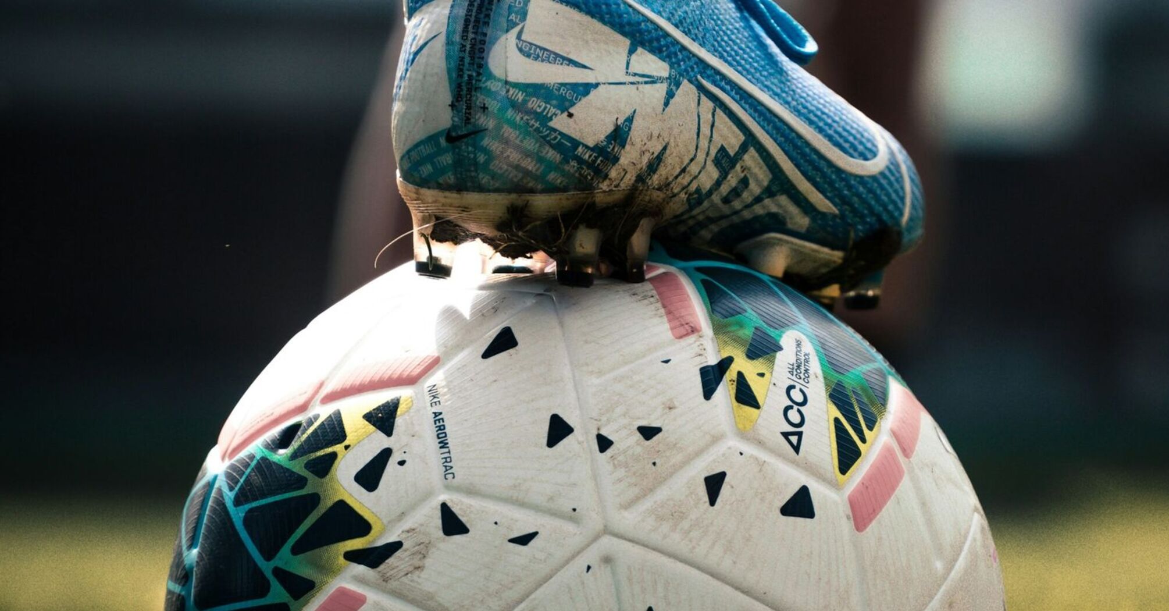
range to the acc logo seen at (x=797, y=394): 45.7 centimeters
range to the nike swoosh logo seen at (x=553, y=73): 44.5 centimeters
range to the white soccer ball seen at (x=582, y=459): 43.3 centimeters
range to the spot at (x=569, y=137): 44.8 centimeters
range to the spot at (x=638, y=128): 45.6 centimeters
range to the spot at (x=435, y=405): 44.2 centimeters
